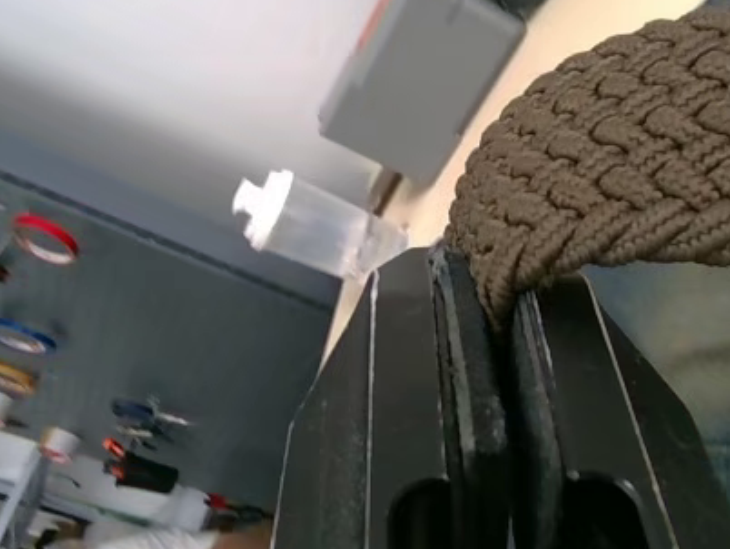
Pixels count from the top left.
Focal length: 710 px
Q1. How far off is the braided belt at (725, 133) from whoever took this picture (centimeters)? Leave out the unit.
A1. 6.7

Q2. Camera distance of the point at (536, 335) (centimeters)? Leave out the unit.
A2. 6.7

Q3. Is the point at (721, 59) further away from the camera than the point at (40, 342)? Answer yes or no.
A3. no

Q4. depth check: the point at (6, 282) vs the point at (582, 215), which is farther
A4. point at (6, 282)

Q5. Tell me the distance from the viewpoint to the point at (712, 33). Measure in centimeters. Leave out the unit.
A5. 7.3

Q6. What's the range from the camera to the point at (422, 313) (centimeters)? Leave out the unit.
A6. 7.1

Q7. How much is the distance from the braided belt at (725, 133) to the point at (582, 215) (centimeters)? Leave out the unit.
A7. 1.7

